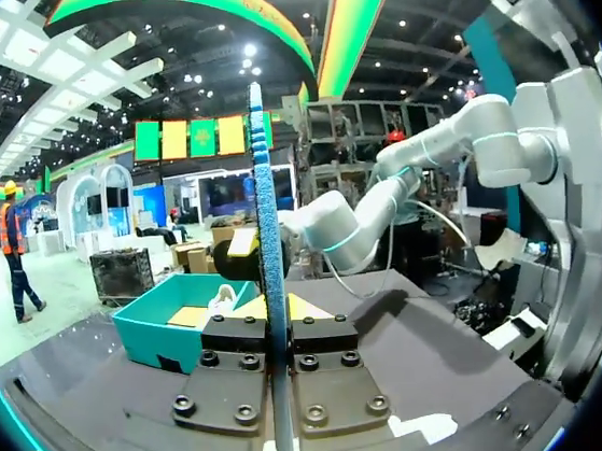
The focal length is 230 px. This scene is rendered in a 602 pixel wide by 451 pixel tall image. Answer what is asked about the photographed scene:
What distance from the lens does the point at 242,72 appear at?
500.8 centimetres

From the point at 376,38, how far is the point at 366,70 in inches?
47.25

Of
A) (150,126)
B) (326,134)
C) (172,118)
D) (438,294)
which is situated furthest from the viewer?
(172,118)

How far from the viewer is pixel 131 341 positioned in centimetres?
38.1

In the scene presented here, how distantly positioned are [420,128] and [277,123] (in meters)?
5.071

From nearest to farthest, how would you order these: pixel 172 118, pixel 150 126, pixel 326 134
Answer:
pixel 326 134 < pixel 150 126 < pixel 172 118

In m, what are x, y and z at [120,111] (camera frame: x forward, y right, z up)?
(4.827, -5.721, 3.551)

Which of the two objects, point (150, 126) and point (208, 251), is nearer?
point (208, 251)

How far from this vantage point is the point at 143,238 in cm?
424.1

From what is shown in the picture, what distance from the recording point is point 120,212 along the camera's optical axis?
478.4 centimetres

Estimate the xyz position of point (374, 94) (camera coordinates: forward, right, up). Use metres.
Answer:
(5.839, 2.281, 3.939)

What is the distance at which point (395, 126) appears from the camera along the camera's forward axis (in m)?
2.253

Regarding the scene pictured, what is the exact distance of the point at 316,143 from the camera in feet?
7.869

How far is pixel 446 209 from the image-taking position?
2.484 meters

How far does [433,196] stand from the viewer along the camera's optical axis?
2.421 meters

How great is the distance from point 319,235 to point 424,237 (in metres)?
2.376

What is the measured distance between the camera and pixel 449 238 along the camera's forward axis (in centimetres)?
250.2

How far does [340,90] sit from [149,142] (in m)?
5.861

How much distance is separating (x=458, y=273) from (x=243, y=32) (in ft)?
19.275

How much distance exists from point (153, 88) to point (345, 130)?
19.384 ft

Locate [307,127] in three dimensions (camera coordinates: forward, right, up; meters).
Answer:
(2.265, 0.076, 1.037)

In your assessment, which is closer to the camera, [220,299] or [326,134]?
[220,299]

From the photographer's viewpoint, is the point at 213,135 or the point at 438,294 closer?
the point at 438,294
